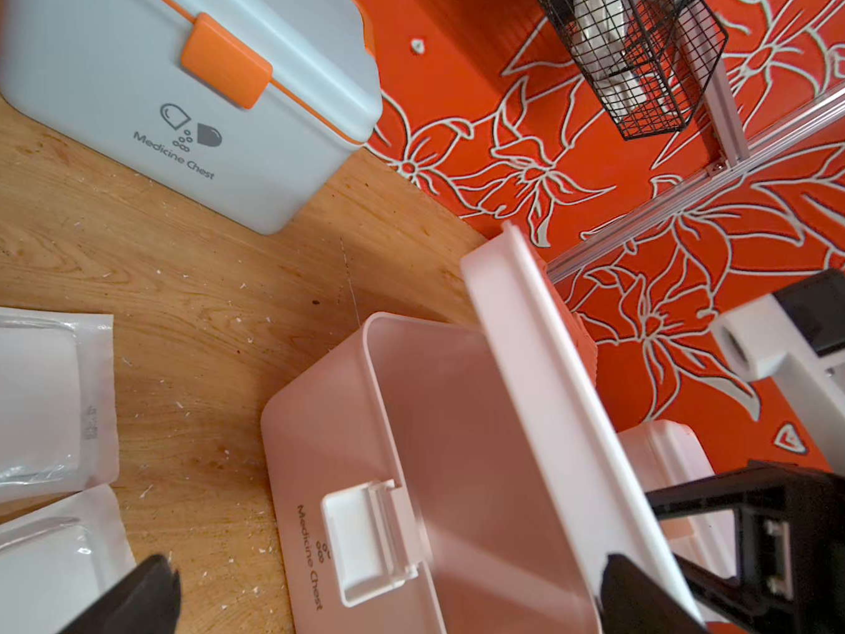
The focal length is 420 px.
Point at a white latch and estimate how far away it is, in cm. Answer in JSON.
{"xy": [377, 551], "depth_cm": 19.4}
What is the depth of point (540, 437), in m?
0.167
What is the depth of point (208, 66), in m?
0.253
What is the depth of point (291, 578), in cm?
26.5
